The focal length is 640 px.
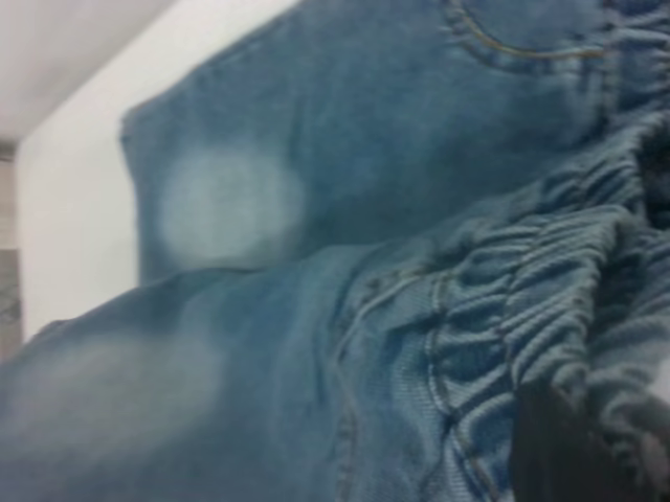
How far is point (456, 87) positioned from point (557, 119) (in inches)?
2.28

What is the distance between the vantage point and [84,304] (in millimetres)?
735

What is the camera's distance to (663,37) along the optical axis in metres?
0.244

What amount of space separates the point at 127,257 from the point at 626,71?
19.75 inches

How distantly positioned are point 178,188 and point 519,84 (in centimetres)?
32.9

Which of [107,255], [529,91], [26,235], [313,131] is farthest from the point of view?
[26,235]

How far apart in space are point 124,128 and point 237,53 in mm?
194

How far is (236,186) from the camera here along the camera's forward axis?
18.75 inches

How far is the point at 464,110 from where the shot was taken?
1.037 ft

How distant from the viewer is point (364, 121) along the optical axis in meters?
0.373

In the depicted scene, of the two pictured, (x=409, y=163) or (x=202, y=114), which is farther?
(x=202, y=114)

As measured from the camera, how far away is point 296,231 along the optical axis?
1.387 feet

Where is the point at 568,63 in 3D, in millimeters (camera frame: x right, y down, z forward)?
(103, -84, 276)

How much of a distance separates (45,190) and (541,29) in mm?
726

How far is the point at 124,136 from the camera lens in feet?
2.029

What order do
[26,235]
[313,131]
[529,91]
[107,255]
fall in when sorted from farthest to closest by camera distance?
1. [26,235]
2. [107,255]
3. [313,131]
4. [529,91]

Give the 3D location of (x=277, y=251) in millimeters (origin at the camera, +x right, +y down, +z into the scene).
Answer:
(-35, -4, 441)

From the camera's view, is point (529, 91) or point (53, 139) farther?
point (53, 139)

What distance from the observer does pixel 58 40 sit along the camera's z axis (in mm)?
678

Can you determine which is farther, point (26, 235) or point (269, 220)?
point (26, 235)

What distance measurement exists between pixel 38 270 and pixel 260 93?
560 millimetres

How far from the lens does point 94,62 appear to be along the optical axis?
2.353 ft

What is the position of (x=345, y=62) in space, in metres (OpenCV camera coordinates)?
(0.010, -0.118, 0.385)
